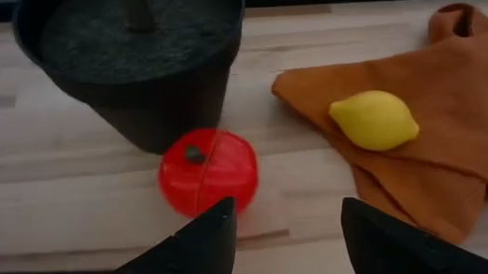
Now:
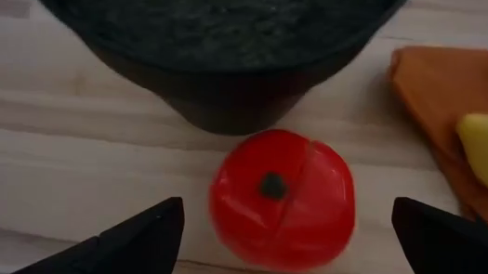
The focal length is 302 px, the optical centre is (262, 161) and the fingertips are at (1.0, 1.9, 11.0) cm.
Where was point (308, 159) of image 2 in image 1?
[219, 140]
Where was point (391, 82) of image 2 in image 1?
[274, 92]
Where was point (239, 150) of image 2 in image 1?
[175, 147]
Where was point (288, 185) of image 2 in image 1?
[207, 155]
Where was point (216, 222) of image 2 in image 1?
[170, 202]
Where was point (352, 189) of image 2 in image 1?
[254, 155]
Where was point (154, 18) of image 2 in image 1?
[104, 70]
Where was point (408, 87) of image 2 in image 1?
[287, 93]
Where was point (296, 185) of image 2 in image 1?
[213, 154]
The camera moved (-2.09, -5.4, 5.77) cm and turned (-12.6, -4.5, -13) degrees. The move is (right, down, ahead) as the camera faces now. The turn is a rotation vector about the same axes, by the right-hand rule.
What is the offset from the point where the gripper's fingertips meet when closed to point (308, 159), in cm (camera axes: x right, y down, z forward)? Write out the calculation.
In image 1: (219, 140)
Lens distortion: small
Corrected for the turn = (219, 140) rotated by (12.6, 4.5, 13) degrees = (255, 65)
Shift in y = 65 − 159 = -94 px
Pixels from centre = 65 − 161 = -96 px
Depth = (focal length × move down − pixels from centre × move ahead) / shift = (302 × (-5.4) − (-96) × 5.77) / (-94) = (-1630.8 − (-553.92)) / (-94) = -1076.88 / (-94) = 11.5 cm
Right of the camera = (x − centre x) × depth / focal length = (308 − 262) × 11.5 / 302 = 1.8 cm
Down from the camera = (y − centre y) × depth / focal length = (159 − 161) × 11.5 / 302 = -0.1 cm
Offset = (right, down, depth) − fingertips = (1.8, -0.1, 11.5) − (1.0, 1.9, 11.0) = (0.8, -2.0, 0.5) cm
Would closing now pinch that exact spot? maybe
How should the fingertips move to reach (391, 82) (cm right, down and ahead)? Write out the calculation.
In image 1: (274, 92)
Lens distortion: small
Corrected for the turn = (274, 92) rotated by (12.6, 4.5, 13) degrees = (324, 25)
Shift in x = 324 − 391 = -67 px
Pixels from centre = 324 − 262 = 62 px
Depth = (focal length × move right − pixels from centre × move ahead) / shift = (302 × (-2.09) − 62 × 5.77) / (-67) = (-631.18 − 357.74) / (-67) = -988.92 / (-67) = 14.8 cm
Right of the camera = (x − centre x) × depth / focal length = (391 − 262) × 14.8 / 302 = 6.3 cm
Down from the camera = (y − centre y) × depth / focal length = (82 − 161) × 14.8 / 302 = -3.9 cm
Offset = (right, down, depth) − fingertips = (6.3, -3.9, 14.8) − (1.0, 1.9, 11.0) = (5.3, -5.8, 3.8) cm
Would closing now pinch that exact spot? no
